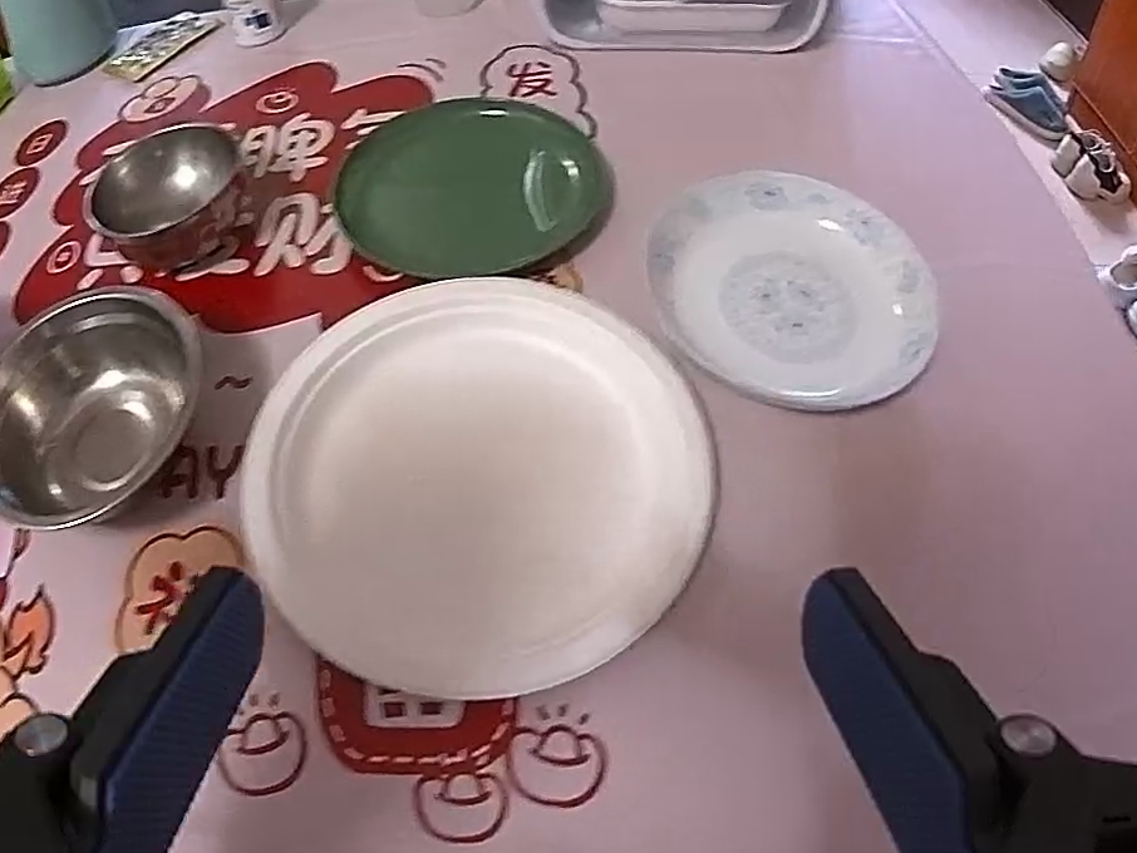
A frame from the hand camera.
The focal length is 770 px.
If you wanted to hide one of these under the other, which would go on top, the smaller steel bowl at x=163, y=200 or the white plate at x=477, y=477?
Answer: the white plate
When resizing the outline of the smaller steel bowl at x=163, y=200 to match the white plate at x=477, y=477, would a scale factor below 1 be an error?
Answer: yes
Which thirds line would the smaller steel bowl at x=163, y=200 have to cross the centre of the frame to reach: right or left?
Answer: right
Turned upside down by a half turn, would the image show the smaller steel bowl at x=163, y=200 in its left half?
Answer: no
